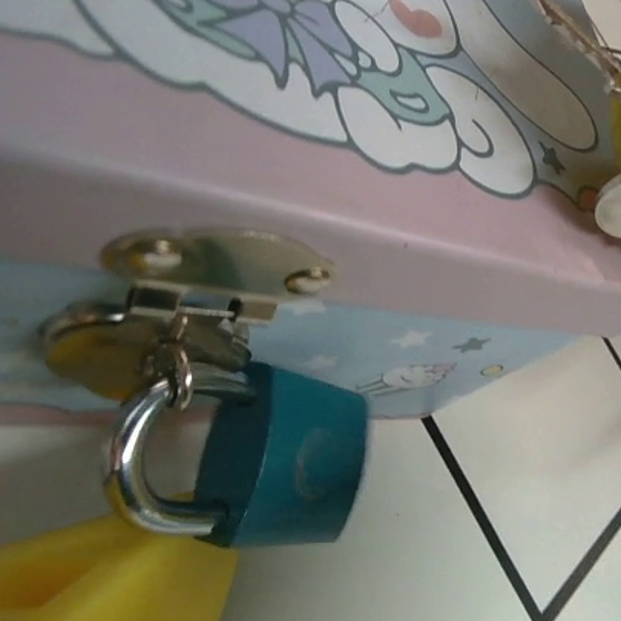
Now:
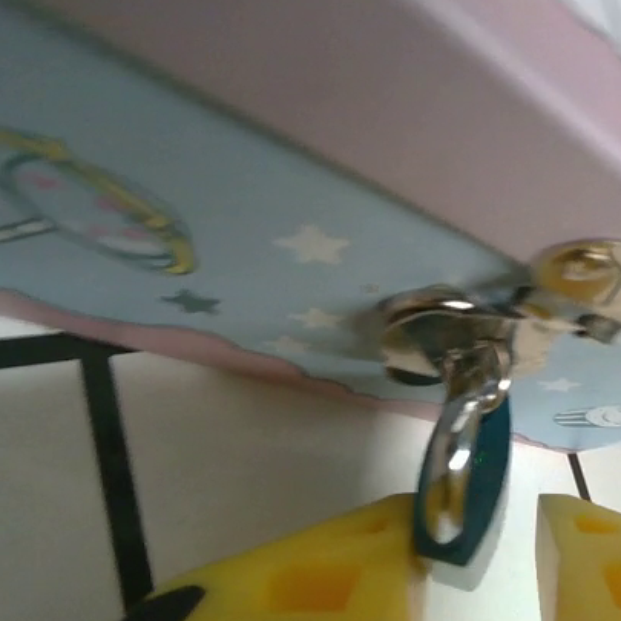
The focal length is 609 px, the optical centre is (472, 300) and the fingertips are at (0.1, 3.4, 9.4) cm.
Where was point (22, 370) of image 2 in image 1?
out of view
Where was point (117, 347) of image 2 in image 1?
out of view
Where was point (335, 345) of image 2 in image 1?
[48, 375]
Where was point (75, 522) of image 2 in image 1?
out of view
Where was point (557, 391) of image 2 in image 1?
[327, 367]
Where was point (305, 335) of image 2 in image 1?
[11, 376]
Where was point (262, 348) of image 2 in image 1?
out of view
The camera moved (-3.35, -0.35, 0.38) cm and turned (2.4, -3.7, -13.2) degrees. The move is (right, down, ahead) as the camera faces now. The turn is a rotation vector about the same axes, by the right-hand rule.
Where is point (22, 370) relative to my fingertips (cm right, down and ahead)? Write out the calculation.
Same point in image 1: out of view, so can't triangulate
Depth by eye ≈ 7.5 cm
Right of the camera = (x - centre x) · depth / focal length = (22 - 472) · 7.5 / 609 = -5.5 cm
Down from the camera = (y - centre y) · depth / focal length = (370 - 300) · 7.5 / 609 = 0.9 cm
Offset = (right, down, depth) - fingertips = (-5.5, 0.9, 7.5) - (0.1, 3.4, 9.4) = (-5.6, -2.5, -1.9) cm
Is that point where the fingertips would close? no
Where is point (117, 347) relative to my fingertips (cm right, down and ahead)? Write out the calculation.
Same point in image 1: out of view, so can't triangulate
Depth by eye ≈ 8.4 cm
Right of the camera = (x - centre x) · depth / focal length = (117 - 472) · 8.4 / 609 = -4.9 cm
Down from the camera = (y - centre y) · depth / focal length = (347 - 300) · 8.4 / 609 = 0.6 cm
Offset = (right, down, depth) - fingertips = (-4.9, 0.6, 8.4) - (0.1, 3.4, 9.4) = (-5.0, -2.8, -1.0) cm
Is that point where the fingertips would close? no
